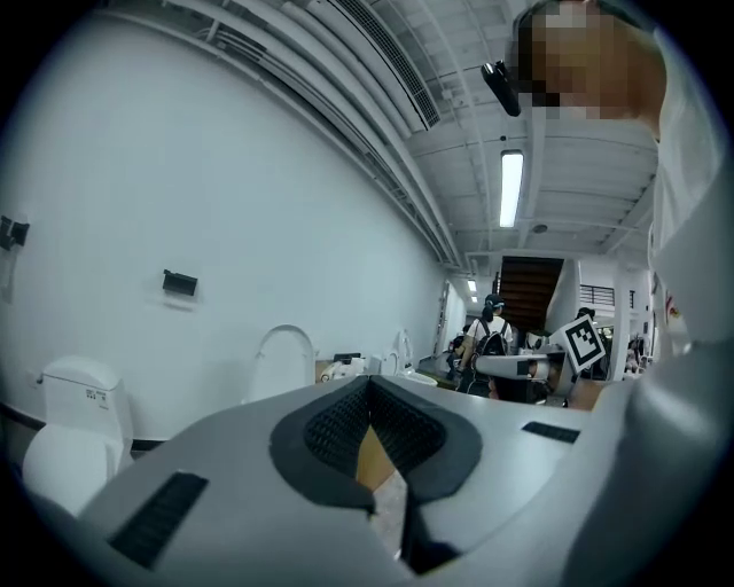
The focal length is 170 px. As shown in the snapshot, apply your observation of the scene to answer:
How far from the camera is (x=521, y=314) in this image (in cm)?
302.8

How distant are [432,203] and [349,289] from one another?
1.39m

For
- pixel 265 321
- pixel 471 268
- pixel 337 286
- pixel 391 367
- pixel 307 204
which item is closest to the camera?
pixel 265 321

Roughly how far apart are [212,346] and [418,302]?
266.8 cm

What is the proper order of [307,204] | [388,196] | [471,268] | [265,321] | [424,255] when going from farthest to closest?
[471,268] > [424,255] > [388,196] > [307,204] > [265,321]

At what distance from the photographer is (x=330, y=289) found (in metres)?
1.40

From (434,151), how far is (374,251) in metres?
1.25

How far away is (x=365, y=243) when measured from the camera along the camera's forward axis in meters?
1.68

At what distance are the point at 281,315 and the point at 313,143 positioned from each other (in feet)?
4.47

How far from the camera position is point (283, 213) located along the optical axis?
1035 mm

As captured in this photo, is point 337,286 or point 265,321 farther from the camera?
point 337,286

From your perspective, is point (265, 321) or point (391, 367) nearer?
point (265, 321)

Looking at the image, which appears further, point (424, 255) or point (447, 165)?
point (424, 255)

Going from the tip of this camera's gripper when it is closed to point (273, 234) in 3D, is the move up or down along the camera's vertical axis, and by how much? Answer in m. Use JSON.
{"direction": "up", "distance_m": 0.430}

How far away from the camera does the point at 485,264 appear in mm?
3291

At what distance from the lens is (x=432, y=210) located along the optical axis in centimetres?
190.7

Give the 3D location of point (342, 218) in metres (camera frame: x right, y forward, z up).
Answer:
(-0.207, 1.434, 0.653)

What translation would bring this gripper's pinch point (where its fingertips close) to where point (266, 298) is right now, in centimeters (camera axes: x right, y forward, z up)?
(-63.5, 89.7, 1.8)

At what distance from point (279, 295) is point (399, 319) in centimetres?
167.5

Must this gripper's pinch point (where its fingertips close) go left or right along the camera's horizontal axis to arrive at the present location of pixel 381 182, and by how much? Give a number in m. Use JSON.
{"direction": "right", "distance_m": 0.150}

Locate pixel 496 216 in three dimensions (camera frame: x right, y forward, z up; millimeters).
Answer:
(1876, 2040, 1115)

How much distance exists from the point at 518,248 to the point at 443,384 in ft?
8.48

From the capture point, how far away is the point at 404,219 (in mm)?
2254

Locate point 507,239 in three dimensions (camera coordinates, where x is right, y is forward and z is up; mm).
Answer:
(2434, 2430, 934)

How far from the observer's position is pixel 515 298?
3.05m

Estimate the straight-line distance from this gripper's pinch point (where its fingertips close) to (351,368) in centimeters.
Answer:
123.2

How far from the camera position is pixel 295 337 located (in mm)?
932
